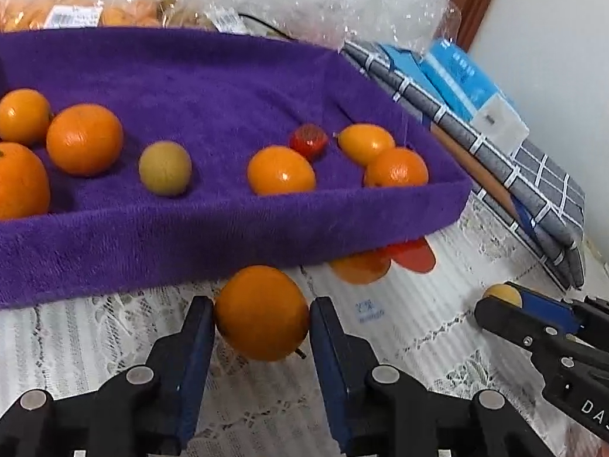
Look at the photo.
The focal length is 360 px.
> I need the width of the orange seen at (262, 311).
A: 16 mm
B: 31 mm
B
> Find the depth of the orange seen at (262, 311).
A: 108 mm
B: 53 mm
A
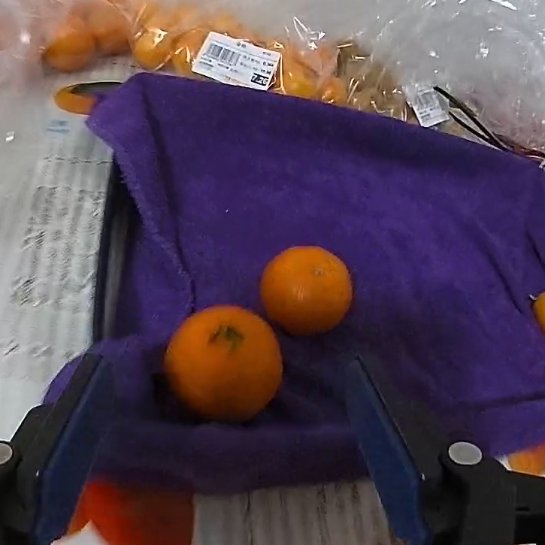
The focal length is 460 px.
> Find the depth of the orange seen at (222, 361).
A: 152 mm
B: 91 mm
A
